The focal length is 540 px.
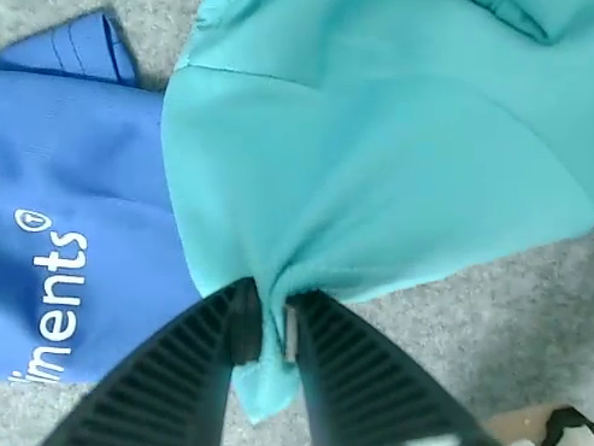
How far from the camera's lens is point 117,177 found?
0.201m

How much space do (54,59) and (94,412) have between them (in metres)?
0.140

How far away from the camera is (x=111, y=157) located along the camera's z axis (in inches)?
7.72

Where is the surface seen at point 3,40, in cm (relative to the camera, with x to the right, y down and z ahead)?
(-10.5, -6.5, 19.2)

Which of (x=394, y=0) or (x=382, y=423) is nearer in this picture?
(x=382, y=423)

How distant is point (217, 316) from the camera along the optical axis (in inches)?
4.54

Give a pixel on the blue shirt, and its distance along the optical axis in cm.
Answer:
(24, 198), 19.8 cm

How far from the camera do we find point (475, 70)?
16.0 cm

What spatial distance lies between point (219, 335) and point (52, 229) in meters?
0.128

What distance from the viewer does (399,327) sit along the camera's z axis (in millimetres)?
229

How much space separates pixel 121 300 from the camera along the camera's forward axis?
0.724 ft

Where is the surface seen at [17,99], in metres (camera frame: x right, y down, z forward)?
(-0.095, -0.042, 0.184)

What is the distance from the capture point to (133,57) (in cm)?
19.3

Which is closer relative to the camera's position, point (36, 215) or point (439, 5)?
point (439, 5)

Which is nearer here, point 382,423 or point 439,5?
point 382,423

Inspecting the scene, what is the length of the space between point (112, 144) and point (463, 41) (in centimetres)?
12.3

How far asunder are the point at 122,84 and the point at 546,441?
0.239 meters

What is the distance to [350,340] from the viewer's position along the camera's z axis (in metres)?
0.108
